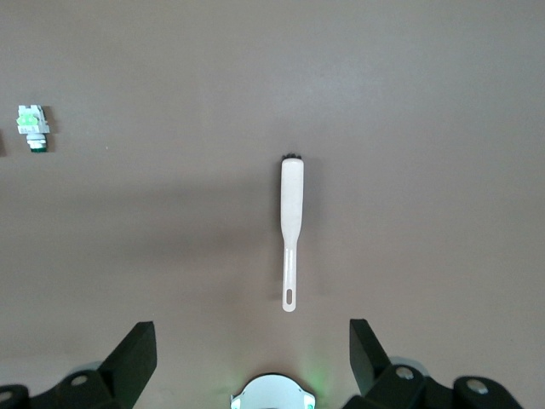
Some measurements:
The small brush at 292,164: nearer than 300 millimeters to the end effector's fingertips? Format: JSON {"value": false}
